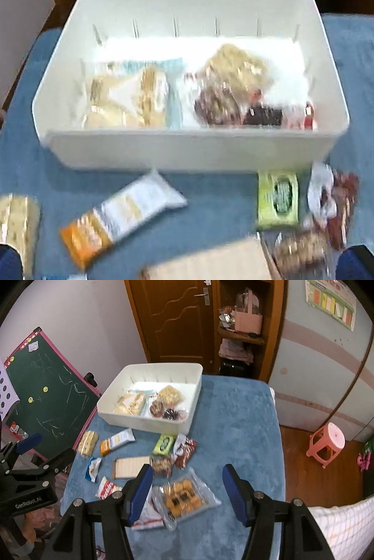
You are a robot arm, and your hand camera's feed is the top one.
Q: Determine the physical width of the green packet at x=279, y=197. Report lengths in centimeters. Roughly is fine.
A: about 5cm
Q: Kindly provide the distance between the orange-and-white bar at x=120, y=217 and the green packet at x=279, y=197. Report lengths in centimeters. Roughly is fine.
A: about 16cm
